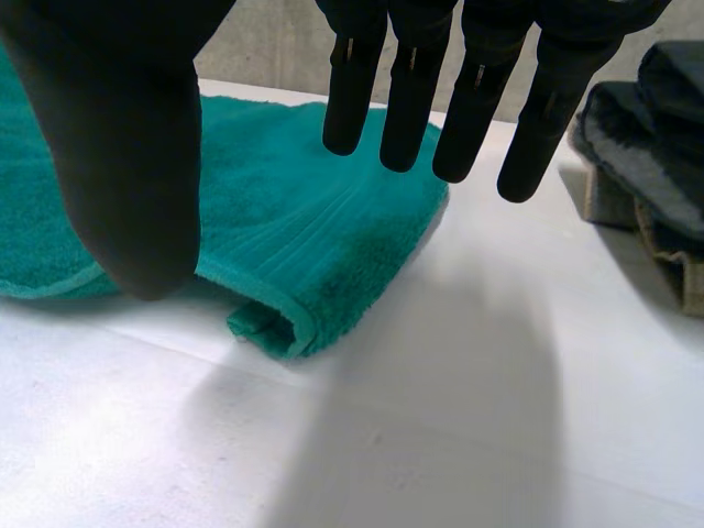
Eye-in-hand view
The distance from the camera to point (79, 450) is 16.9 cm.
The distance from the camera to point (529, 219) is 32.4 cm.
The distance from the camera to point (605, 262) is 29.1 cm.
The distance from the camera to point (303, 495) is 16.2 cm.
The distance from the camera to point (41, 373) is 19.3 cm.
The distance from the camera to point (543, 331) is 23.6 cm.
